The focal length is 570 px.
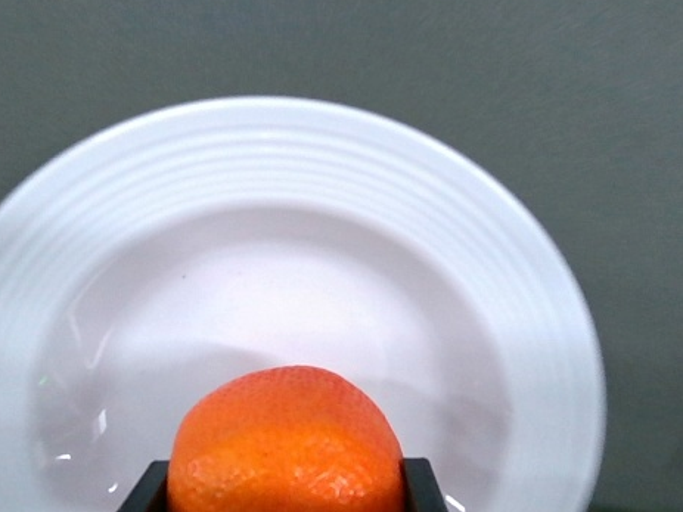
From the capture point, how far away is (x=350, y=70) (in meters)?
0.192

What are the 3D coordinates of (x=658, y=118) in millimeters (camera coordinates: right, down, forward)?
(109, -47, 201)

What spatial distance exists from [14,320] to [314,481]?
0.116m

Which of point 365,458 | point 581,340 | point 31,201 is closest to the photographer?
point 365,458

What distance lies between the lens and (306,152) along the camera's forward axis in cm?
17.7

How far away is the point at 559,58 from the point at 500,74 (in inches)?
0.79

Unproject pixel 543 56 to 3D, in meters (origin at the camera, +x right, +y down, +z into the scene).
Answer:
(0.067, -0.066, 0.195)

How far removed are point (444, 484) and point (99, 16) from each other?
203mm

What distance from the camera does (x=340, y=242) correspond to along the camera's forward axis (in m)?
0.191

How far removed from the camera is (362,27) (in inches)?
7.44

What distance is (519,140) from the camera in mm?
200

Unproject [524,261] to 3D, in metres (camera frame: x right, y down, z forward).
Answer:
(0.060, 0.002, 0.188)

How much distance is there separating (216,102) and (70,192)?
52 mm

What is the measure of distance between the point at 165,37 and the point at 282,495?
0.473 feet

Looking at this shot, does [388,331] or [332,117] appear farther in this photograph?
[388,331]

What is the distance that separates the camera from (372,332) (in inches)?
8.00

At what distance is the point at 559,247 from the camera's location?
0.208 m

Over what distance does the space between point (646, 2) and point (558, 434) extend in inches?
5.84

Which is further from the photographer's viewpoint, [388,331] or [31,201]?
[388,331]

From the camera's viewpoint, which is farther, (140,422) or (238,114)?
(140,422)

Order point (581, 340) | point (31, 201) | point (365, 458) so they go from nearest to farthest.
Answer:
1. point (365, 458)
2. point (31, 201)
3. point (581, 340)

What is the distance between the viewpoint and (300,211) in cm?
18.5

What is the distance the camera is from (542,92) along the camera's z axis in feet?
0.646
